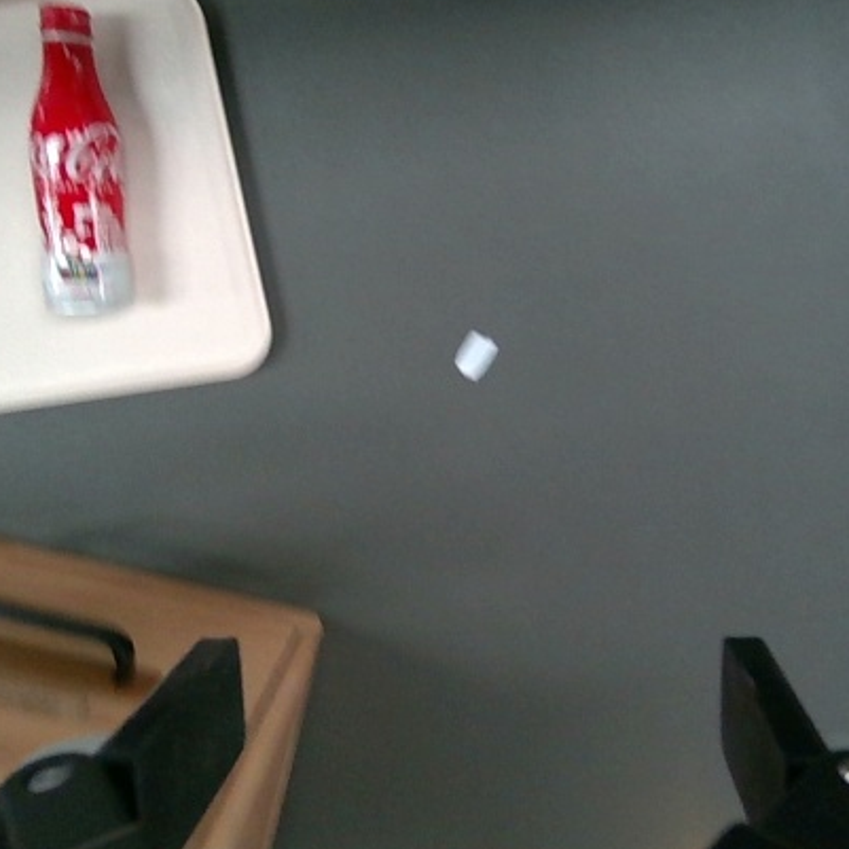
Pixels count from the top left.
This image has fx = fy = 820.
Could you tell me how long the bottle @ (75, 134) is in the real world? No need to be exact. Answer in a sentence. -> From one end to the other, the bottle @ (75, 134) is roughly 19 centimeters.
